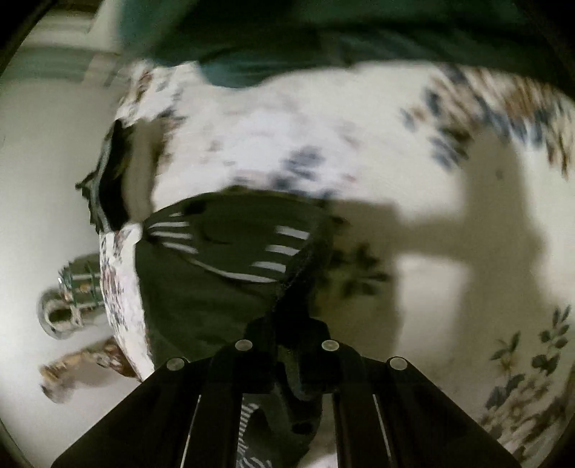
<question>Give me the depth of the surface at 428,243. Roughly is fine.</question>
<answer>It's roughly 14 cm from the lens.</answer>
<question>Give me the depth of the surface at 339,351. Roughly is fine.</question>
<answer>It's roughly 8 cm from the lens.</answer>
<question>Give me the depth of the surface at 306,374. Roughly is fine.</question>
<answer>It's roughly 7 cm from the lens.</answer>
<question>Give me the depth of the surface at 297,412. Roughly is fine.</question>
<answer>It's roughly 11 cm from the lens.</answer>
